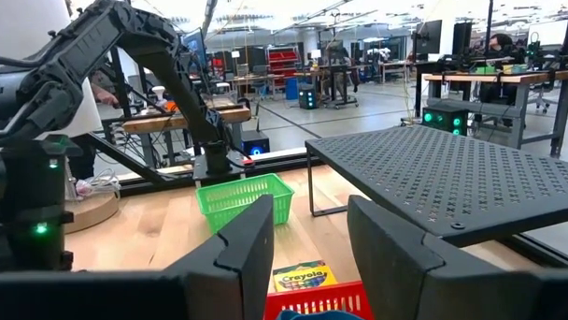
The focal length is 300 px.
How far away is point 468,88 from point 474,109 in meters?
0.365

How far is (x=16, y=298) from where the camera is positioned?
0.111ft

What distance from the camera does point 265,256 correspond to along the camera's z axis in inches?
3.26

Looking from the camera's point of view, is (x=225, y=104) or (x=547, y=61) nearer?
(x=225, y=104)

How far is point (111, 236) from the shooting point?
0.531m

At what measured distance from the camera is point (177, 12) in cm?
484.5

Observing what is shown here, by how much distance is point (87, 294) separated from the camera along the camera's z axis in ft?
0.111

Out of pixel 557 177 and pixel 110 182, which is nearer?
pixel 557 177

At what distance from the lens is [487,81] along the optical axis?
9.794 ft

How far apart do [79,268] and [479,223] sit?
510 millimetres

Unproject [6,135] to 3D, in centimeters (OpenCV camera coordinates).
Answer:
(-25.6, -2.3, 28.0)

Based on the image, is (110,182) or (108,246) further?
(110,182)

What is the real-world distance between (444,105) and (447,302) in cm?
388.2

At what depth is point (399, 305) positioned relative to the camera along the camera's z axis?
7.0 cm

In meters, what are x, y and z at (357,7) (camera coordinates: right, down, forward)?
(1.180, -2.456, 4.834)

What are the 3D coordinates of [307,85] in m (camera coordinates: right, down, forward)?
(0.425, -1.322, 5.401)

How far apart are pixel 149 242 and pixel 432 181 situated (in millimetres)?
432

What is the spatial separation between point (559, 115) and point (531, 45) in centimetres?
77.0

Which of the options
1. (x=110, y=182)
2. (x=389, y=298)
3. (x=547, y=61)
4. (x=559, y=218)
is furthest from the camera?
(x=547, y=61)

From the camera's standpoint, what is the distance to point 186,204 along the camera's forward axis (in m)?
0.636

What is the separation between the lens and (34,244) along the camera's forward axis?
245 mm

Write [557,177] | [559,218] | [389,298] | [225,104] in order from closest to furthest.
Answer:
[389,298], [559,218], [557,177], [225,104]

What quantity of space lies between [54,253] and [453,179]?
0.376 meters
